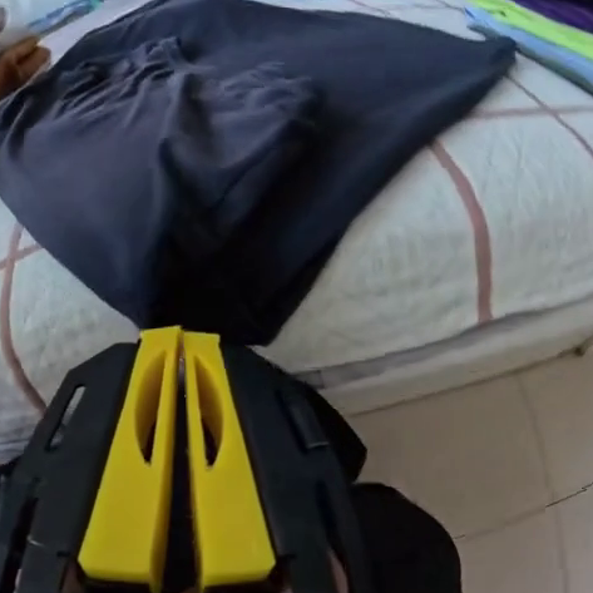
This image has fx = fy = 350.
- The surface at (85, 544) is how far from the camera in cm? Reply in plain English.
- The depth is 4.5 cm.
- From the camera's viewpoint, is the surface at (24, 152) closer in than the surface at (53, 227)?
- no
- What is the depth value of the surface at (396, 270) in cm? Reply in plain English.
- Around 24.0 cm.
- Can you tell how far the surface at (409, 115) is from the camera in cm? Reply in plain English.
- It's about 28.3 cm away.
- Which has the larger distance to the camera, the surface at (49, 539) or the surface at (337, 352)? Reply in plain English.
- The surface at (337, 352) is further.
